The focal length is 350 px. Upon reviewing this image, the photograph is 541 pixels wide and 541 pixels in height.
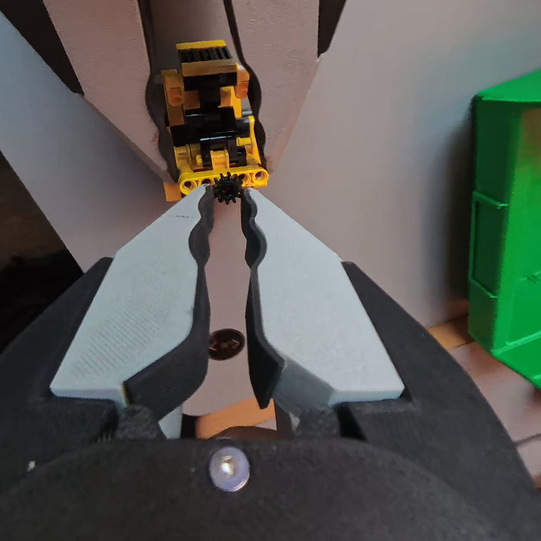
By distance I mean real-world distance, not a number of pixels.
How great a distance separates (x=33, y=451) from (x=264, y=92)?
11.4 cm

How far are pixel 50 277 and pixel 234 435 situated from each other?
74.9 centimetres

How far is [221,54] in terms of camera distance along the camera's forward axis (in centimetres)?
15.1

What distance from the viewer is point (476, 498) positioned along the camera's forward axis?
2.33 inches

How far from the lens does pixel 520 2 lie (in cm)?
20.8

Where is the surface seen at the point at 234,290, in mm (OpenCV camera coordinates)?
(-29, 13, 269)

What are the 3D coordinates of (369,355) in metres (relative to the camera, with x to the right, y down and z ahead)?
(0.019, 0.016, 0.076)

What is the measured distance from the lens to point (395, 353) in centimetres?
7.7

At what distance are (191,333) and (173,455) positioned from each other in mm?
26

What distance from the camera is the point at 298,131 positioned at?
0.212 meters

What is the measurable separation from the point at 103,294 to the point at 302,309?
0.047 metres

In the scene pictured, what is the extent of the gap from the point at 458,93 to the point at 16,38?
0.840ft

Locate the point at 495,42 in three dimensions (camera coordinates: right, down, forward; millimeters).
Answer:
(135, -140, 217)

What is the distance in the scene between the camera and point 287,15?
95 mm

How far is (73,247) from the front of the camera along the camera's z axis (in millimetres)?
210

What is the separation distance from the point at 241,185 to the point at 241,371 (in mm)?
215

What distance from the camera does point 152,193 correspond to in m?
0.206

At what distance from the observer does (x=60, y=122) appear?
0.168 m
